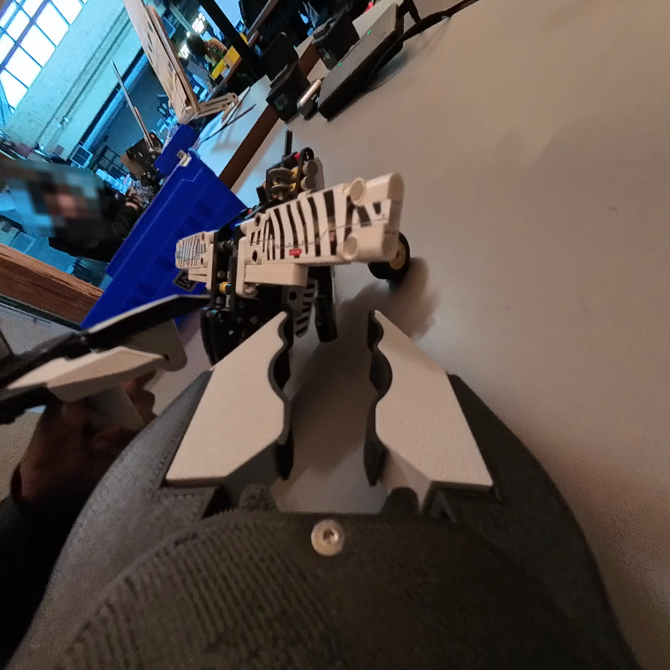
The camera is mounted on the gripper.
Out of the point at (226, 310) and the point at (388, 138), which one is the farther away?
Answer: The point at (388, 138)
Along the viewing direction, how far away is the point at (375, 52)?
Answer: 0.345m
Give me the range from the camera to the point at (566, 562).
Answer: 0.050m
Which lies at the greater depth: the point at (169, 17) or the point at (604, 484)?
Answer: The point at (169, 17)
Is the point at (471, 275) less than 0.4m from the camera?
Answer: Yes
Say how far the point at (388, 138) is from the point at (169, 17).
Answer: 6.874m
